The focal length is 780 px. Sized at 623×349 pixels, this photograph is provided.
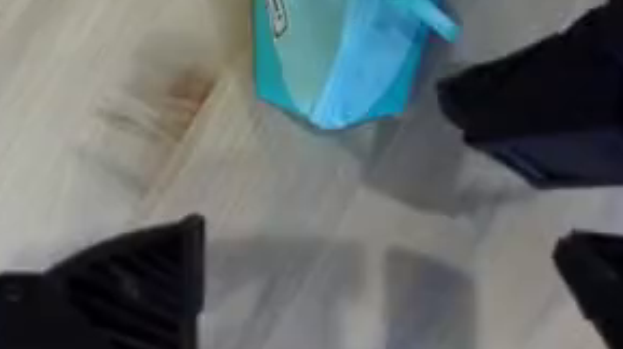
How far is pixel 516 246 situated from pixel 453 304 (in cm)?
4.4

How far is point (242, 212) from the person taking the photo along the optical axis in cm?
39.8

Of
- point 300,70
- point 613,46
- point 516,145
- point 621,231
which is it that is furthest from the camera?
point 621,231

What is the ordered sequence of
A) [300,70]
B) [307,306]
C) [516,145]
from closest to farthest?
[516,145], [300,70], [307,306]

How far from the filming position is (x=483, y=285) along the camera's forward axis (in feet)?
1.34

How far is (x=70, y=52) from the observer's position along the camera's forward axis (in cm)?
39.9

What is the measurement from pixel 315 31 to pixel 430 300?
0.486 feet

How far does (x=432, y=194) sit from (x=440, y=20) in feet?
0.31

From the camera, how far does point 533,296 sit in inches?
16.25

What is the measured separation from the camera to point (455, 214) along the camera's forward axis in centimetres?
41.4

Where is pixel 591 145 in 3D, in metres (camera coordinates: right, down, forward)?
(0.079, -0.008, 0.237)

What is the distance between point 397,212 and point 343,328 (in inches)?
2.57

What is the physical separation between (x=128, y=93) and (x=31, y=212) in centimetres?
7.9

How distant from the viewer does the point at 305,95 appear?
371 mm

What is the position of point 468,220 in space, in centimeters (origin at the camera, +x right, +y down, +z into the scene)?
(7.9, 2.4, 41.4)

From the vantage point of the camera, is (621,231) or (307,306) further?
(621,231)

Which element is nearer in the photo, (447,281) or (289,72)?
(289,72)

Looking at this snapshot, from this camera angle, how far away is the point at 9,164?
385 millimetres

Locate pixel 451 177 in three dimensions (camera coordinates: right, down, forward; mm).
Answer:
(71, 2, 417)

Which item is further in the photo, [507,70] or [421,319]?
[421,319]

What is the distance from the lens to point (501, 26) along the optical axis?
434 mm

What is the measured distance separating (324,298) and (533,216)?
116mm

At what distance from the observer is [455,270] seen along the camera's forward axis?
40.9 centimetres
